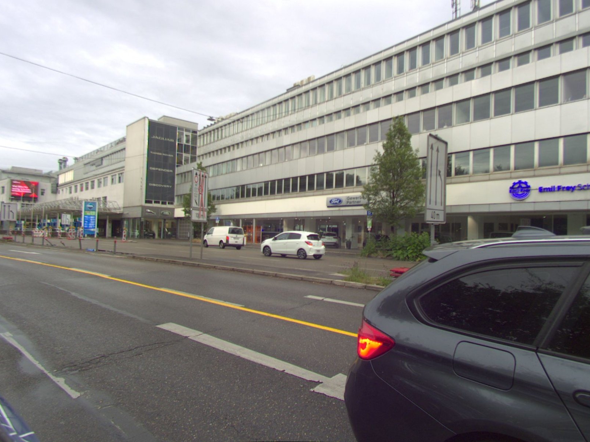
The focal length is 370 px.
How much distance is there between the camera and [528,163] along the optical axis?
1075 inches

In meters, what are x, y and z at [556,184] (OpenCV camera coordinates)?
(14.71, -2.00, 20.97)

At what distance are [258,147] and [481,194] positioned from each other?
26367 mm

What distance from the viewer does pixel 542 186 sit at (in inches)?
843

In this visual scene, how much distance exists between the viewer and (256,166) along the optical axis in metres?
49.7

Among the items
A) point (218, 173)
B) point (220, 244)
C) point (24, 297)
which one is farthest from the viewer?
point (218, 173)

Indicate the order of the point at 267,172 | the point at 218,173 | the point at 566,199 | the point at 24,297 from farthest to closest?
the point at 218,173 > the point at 267,172 > the point at 566,199 > the point at 24,297

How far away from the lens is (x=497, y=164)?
28055mm

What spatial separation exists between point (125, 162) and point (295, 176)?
38852 millimetres

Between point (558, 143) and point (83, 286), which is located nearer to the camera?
point (83, 286)

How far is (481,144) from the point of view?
2420 centimetres

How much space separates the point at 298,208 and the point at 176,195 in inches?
1232

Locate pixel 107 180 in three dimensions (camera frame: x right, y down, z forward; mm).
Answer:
(-36301, -7624, 70559)

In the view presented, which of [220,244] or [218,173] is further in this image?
[218,173]

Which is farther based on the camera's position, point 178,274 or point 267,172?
point 267,172

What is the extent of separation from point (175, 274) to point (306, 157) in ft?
90.0

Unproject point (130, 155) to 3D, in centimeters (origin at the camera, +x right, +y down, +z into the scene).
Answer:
(-2794, -1075, 6185)

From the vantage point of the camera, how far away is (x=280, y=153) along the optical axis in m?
42.7

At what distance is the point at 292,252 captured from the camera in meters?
19.6

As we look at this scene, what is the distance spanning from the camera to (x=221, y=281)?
32.5ft

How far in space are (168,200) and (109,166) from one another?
18964 millimetres

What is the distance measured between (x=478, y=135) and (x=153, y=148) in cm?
4978

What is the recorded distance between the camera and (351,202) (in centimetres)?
3196
